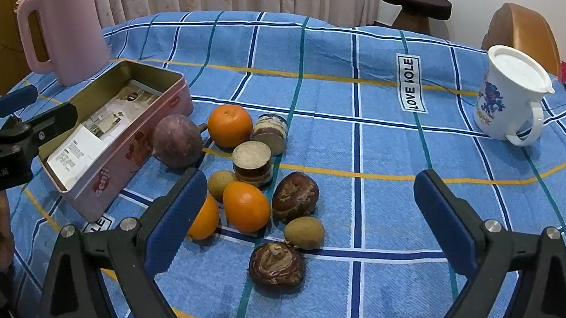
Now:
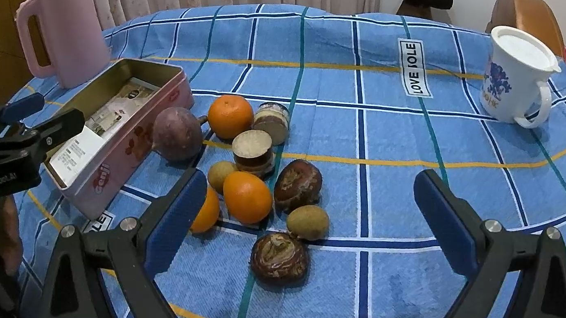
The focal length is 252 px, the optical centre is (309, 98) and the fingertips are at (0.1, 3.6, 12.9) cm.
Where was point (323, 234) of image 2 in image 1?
[319, 244]
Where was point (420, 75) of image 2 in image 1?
[416, 90]
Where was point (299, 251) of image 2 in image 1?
[296, 259]
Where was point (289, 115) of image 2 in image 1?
[287, 126]
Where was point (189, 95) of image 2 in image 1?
[189, 101]
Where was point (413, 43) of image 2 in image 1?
[411, 58]
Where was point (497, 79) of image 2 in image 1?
[491, 97]
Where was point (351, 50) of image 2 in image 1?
[350, 63]
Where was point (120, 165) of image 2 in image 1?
[119, 169]
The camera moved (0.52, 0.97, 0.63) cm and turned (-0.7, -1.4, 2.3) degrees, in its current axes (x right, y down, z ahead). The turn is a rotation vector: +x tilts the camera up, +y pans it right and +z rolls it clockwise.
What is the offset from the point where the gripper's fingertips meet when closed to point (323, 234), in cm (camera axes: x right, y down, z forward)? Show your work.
Same point in image 1: (319, 244)
Lens distortion: too large to triangulate
Depth ≈ 15.5 cm
Right of the camera ≈ 1.0 cm
Down from the camera ≈ 9.4 cm
From the fingertips = (right, down, depth) − fingertips = (1.0, 9.4, 15.5) − (0.1, 3.6, 12.9) = (0.9, 5.8, 2.6) cm
If I closed now, would that point be between the fingertips? no
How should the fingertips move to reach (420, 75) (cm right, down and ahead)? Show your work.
Same point in image 1: (416, 90)
Lens distortion: small
With the camera's turn undone = (416, 90) rotated by (0.7, 1.4, -2.3) degrees = (423, 82)
Disparity in y = 82 − 75 = 7 px, too small to triangulate
Depth ≈ 32.1 cm
Right of the camera ≈ 15.2 cm
Down from the camera ≈ -3.2 cm
From the fingertips = (right, down, depth) − fingertips = (15.2, -3.2, 32.1) − (0.1, 3.6, 12.9) = (15.1, -6.8, 19.2) cm
If I closed now, would that point be between the fingertips? no
